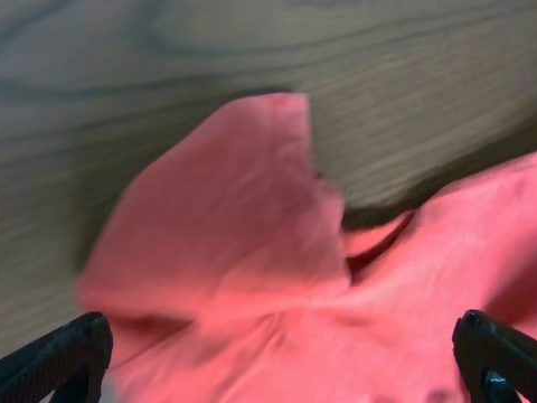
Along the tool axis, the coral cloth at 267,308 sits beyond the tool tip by 5.8 centimetres.
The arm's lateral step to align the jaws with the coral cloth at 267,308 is 0.7 centimetres left.
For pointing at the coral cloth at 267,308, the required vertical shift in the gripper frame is down.
